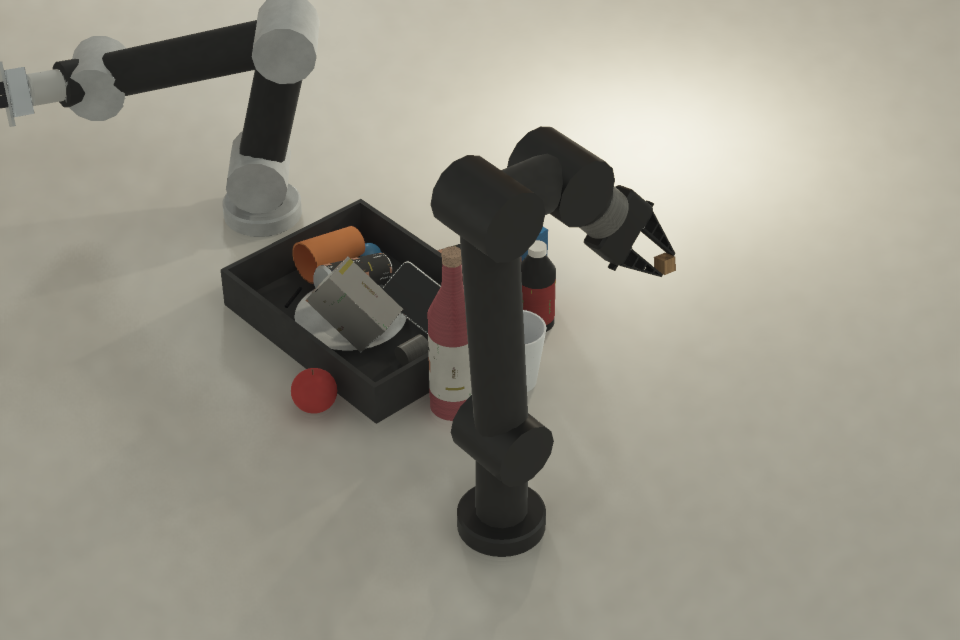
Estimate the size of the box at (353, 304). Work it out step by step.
True size ~ 12.5 cm
Edge pixels: (326, 278), (383, 332)
Size in the image = sqrt((383 - 326)**2 + (332 - 278)**2) = 79 px
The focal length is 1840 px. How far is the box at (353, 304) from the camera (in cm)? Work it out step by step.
Depth = focal length * true size / size in the image = 1840 * 12.5 / 79 = 291.1 cm
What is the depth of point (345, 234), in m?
3.098
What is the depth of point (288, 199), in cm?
326.7
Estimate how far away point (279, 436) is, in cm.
284.1
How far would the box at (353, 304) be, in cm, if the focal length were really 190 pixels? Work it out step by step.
Depth = focal length * true size / size in the image = 190 * 12.5 / 79 = 30.1 cm
